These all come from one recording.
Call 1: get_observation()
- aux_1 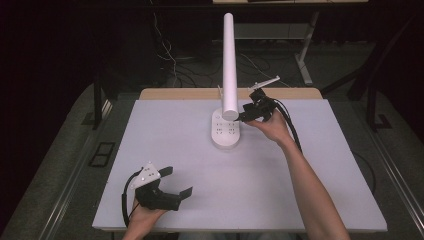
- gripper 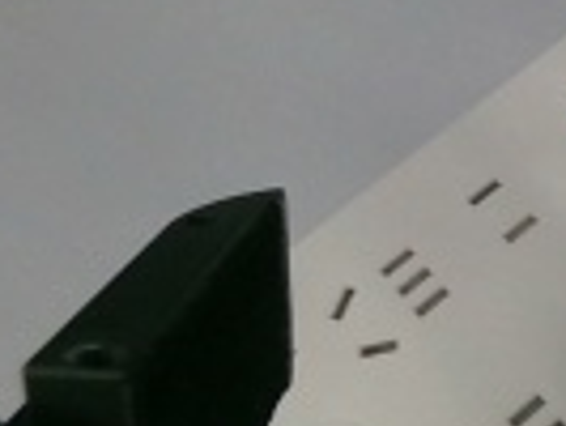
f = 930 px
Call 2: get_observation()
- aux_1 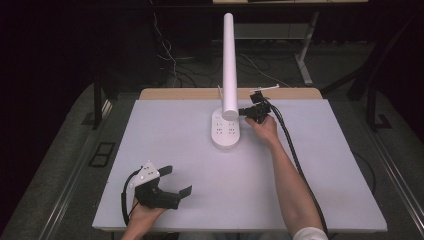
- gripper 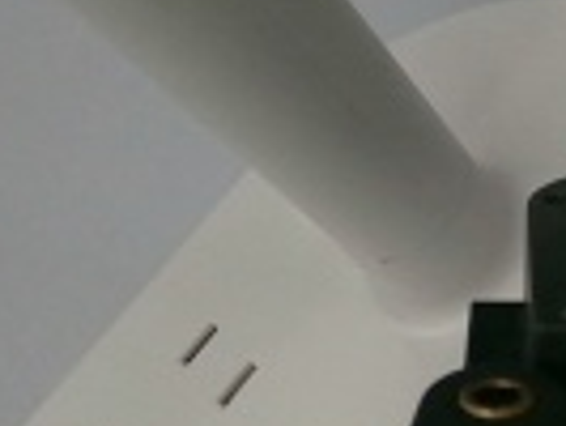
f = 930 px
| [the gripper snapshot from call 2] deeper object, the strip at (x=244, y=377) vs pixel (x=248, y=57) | the strip at (x=244, y=377) |
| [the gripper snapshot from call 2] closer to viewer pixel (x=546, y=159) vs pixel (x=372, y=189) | pixel (x=372, y=189) |
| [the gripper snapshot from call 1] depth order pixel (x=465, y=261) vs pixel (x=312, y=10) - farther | pixel (x=312, y=10) |
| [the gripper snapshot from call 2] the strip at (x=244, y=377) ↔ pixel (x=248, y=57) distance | 6.7 cm |
